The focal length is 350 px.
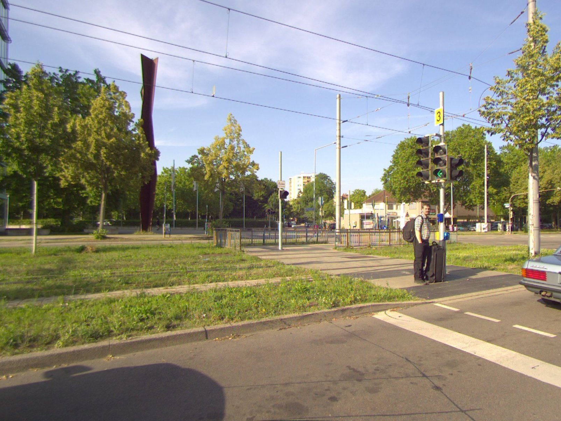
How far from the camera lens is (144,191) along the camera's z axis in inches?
1452

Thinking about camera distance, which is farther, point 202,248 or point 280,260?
point 202,248

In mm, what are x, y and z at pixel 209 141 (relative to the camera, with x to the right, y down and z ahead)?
(-6294, -5937, 31334)

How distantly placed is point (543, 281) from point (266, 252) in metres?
10.2

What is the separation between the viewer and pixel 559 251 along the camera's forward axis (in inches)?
195

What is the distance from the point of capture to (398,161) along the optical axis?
52.8 meters

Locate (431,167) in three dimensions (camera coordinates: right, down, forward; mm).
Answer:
(3864, -1057, 8651)

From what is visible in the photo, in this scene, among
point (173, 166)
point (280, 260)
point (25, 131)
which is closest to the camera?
point (280, 260)

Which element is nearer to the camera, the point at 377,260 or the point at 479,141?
the point at 377,260

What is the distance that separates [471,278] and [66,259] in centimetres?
1167

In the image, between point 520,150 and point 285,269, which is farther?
point 520,150

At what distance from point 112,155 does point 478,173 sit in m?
50.9

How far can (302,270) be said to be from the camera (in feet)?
28.1

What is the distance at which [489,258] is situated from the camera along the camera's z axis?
37.9 ft

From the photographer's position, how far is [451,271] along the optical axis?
8.75m

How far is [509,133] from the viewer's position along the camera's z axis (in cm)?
977

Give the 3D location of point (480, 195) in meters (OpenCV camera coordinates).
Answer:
(30.35, -2.10, 50.70)

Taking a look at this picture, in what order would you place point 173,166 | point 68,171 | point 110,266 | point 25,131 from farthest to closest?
point 173,166 → point 68,171 → point 25,131 → point 110,266

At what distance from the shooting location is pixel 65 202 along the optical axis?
34.4 m

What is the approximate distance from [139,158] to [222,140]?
7622 mm

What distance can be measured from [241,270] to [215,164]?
2257cm

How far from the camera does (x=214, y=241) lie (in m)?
18.2

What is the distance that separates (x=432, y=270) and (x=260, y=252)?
743 cm
